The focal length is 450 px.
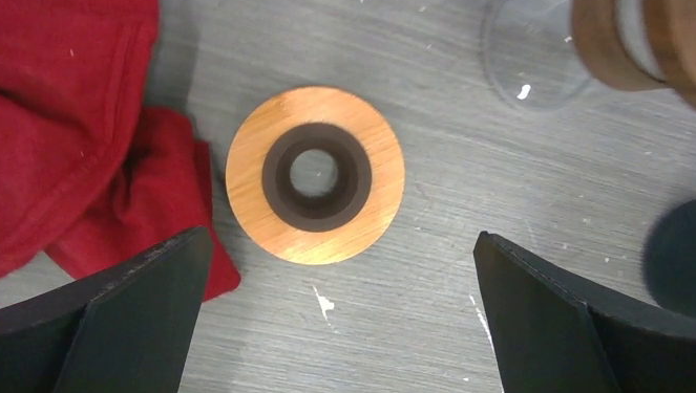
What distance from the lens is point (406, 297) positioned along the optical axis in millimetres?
297

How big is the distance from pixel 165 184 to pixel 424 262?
0.538 feet

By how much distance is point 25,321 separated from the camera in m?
0.073

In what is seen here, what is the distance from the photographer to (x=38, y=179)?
20.7cm

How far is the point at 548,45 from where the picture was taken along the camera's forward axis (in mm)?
286

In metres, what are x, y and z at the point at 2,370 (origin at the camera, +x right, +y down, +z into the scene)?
(-0.047, 0.023, 0.061)

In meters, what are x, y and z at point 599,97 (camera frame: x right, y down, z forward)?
(0.166, -0.065, 0.296)

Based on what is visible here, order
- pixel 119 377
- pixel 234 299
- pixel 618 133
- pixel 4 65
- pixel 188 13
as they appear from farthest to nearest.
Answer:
pixel 618 133, pixel 234 299, pixel 188 13, pixel 4 65, pixel 119 377

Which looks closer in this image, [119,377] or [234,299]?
[119,377]

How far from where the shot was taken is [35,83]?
0.658 feet

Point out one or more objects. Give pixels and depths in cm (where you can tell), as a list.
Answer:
- red cloth [8,91]: 20.6 cm
- wooden ring [315,175]

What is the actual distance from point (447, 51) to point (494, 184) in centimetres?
9.0

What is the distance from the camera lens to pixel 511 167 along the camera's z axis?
0.294m

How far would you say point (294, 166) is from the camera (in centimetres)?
27.3

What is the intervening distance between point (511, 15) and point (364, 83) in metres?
0.103

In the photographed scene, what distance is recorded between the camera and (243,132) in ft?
0.796

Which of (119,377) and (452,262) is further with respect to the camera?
(452,262)

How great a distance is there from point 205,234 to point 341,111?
12.5 cm
